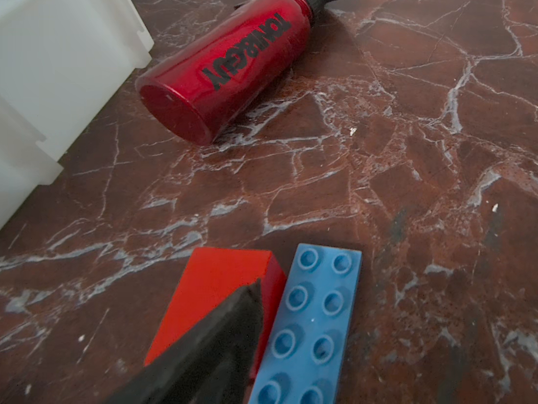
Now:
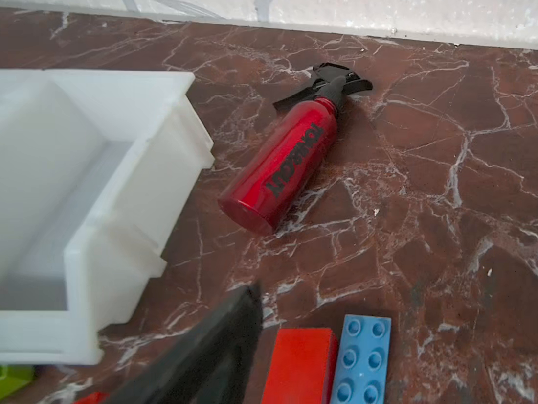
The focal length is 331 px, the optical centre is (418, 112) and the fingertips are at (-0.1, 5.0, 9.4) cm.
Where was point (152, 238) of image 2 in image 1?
[36, 127]
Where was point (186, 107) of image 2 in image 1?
out of view
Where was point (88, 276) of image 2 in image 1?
out of view
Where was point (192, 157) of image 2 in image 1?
[115, 44]
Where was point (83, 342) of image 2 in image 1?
out of view
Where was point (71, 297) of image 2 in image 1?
out of view
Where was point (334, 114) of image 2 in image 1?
[308, 17]
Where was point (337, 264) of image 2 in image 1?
[295, 186]
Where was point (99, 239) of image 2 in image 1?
out of view
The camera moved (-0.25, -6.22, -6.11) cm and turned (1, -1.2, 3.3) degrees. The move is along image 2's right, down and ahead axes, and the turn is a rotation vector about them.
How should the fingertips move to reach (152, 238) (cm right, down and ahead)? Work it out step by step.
In image 1: (36, 127)
Lens distortion: small
With the camera's turn undone = (36, 127) rotated by (-1, 1.2, -3.3) degrees = (53, 154)
Disparity in x = 53 - 152 = -99 px
Pixels from centre = 53 - 418 = -365 px
Depth = (focal length * move right - pixels from centre * move ahead) / disparity = (331 * (-0.25) - (-365) * (-6.11)) / (-99) = (-82.75 - 2230.15) / (-99) = -2312.9 / (-99) = 23.4 cm
Right of the camera ~ -18.8 cm
Down from the camera ~ 8.3 cm
From the fingertips = (right, down, depth) - fingertips = (-18.8, 8.3, 23.4) - (-0.1, 5.0, 9.4) = (-18.7, 3.3, 14.0) cm
Between the fingers? no
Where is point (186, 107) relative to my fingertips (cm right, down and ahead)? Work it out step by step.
In image 1: out of view, so can't triangulate
Estimated depth ~ 26.4 cm
Right of the camera = (x - centre x) * depth / focal length = (186 - 418) * 26.4 / 331 = -18.5 cm
Down from the camera = (y - centre y) * depth / focal length = (107 - 112) * 26.4 / 331 = -0.4 cm
From the fingertips = (right, down, depth) - fingertips = (-18.5, -0.4, 26.4) - (-0.1, 5.0, 9.4) = (-18.4, -5.4, 17.0) cm
Between the fingers? no
